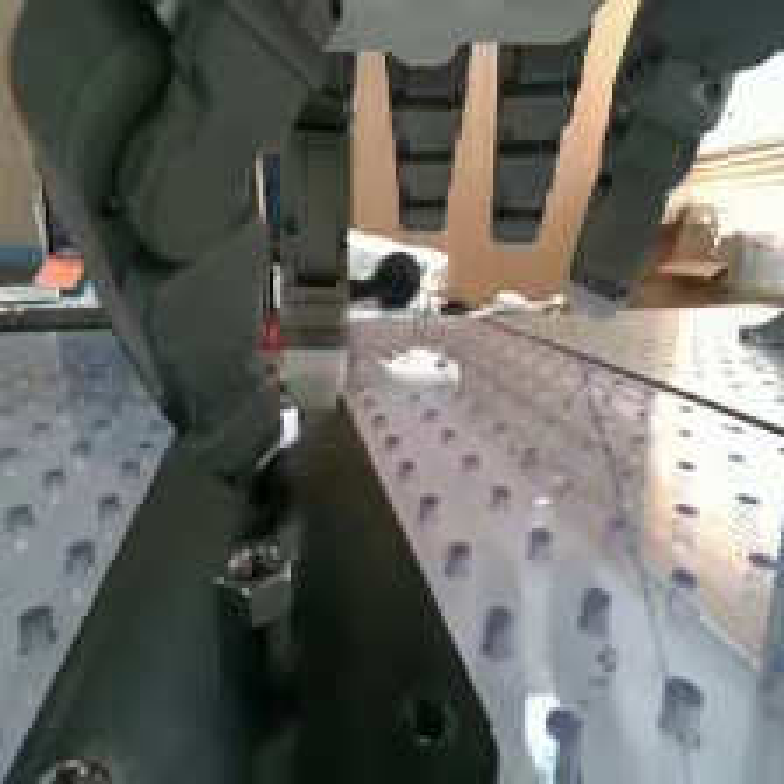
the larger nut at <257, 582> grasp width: 1.1 centimeters
